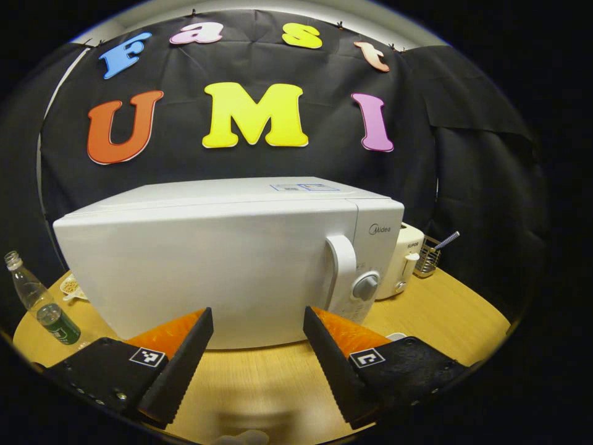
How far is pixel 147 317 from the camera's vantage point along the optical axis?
0.155 meters

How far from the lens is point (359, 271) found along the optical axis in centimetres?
21.2

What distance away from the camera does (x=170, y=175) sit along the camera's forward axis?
50.5cm

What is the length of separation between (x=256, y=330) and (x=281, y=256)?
0.409 feet

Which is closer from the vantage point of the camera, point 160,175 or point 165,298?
point 165,298

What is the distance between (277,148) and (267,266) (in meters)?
0.552

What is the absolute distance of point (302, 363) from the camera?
0.211 m

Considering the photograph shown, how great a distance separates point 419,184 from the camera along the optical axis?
80.9 cm

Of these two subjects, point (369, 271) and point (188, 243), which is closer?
point (188, 243)

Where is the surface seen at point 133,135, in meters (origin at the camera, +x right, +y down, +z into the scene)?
(-0.506, -0.330, 0.410)

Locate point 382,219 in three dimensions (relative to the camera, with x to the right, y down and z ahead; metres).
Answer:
(0.092, -0.004, 0.198)

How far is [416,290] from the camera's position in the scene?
0.375 metres

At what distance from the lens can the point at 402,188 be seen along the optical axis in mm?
799

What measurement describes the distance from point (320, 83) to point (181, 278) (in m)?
0.851

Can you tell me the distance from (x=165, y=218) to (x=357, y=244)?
7.14 inches

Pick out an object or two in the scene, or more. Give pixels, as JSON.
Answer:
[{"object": "small pale dish", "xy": [71, 287]}, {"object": "wooden table", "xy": [265, 382]}]

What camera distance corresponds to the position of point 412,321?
279 mm

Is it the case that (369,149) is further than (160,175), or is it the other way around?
(369,149)
